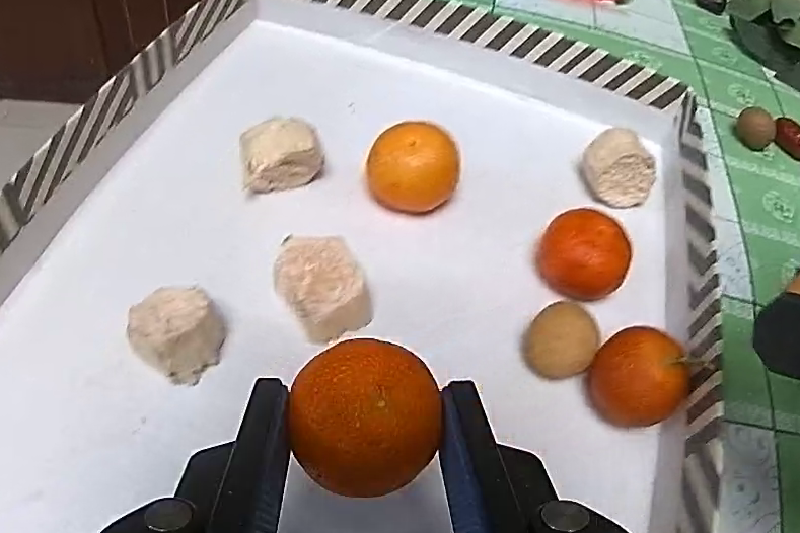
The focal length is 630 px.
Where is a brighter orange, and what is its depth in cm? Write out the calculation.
Position in the image: (411, 168)
Edges: (365, 167), (459, 167)
Size in the image = 459 - 365 = 94 px
Real size ≈ 3.4 cm
Distance = focal length · real size / size in the image = 630 · 3.4 / 94 = 22.8 cm
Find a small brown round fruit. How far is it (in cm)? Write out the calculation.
Position in the image: (563, 337)
Edges: (543, 376), (579, 305)
Size in the image = √((579 - 543)² + (376 - 305)²) = 80 px
Real size ≈ 2.5 cm
Distance = focal length · real size / size in the image = 630 · 2.5 / 80 = 19.7 cm
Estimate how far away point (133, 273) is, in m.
0.204
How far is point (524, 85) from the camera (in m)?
0.287
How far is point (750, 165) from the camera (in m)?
0.285
